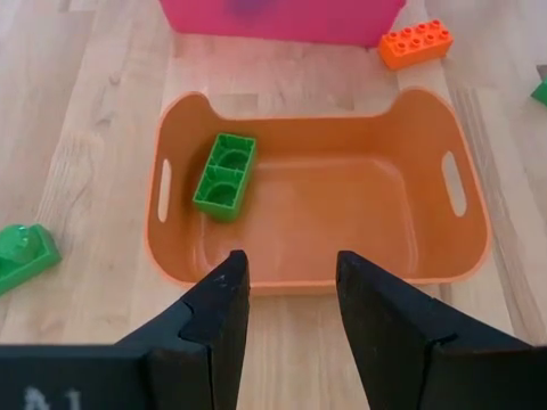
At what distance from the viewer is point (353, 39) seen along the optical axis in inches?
15.07

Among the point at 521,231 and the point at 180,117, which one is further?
the point at 521,231

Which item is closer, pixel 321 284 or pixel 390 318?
pixel 390 318

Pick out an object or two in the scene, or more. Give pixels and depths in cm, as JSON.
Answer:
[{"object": "orange tray", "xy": [311, 195], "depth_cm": 31.1}, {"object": "green block", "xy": [226, 177], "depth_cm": 27.9}]

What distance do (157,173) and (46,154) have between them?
165mm

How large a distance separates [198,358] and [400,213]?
0.274 metres

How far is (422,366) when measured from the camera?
0.200 feet

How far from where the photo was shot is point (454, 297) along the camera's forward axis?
0.277m

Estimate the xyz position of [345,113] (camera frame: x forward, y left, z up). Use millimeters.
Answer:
(353, -68, 87)

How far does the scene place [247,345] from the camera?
0.260 meters

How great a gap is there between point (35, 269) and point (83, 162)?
0.103 metres

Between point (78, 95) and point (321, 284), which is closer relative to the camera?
point (321, 284)

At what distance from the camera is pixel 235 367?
0.278 ft

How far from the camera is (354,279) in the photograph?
0.089 metres

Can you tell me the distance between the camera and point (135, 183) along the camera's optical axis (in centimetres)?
31.7

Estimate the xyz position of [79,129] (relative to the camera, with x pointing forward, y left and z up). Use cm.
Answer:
(34.2, 18.5, 7.2)

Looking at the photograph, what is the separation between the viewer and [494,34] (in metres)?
0.401

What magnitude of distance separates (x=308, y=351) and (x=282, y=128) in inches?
6.64
